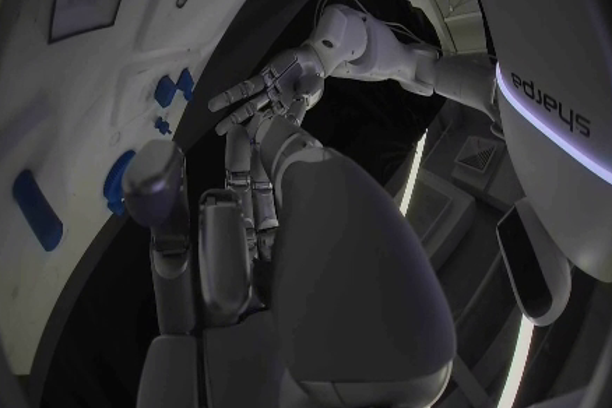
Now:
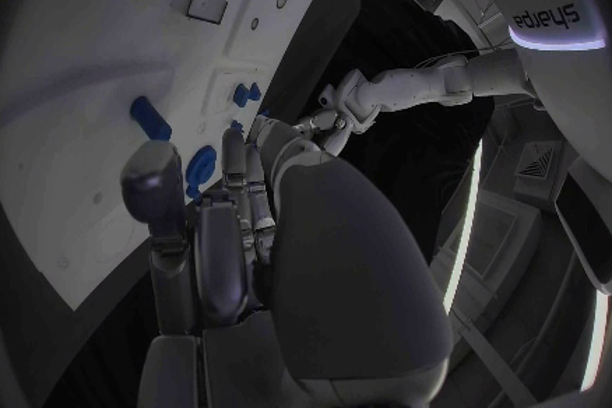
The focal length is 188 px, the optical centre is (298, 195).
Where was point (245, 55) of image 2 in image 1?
[169, 41]
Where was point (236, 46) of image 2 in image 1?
[154, 35]
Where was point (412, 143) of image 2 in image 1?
[361, 120]
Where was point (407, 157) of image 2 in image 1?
[354, 133]
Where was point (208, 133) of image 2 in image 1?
[124, 142]
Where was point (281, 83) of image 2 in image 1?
[224, 55]
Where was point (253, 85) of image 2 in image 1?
[183, 73]
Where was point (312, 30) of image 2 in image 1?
out of view
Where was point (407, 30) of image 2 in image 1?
[374, 6]
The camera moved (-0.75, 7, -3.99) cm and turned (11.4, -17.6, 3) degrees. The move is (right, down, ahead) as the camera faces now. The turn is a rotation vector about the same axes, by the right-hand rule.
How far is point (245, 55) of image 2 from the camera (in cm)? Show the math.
In image 1: (169, 41)
Lens distortion: too large to triangulate
Depth ≈ 21.7 cm
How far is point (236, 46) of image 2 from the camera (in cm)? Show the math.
In image 1: (154, 35)
Lens distortion: too large to triangulate
Depth ≈ 19.0 cm
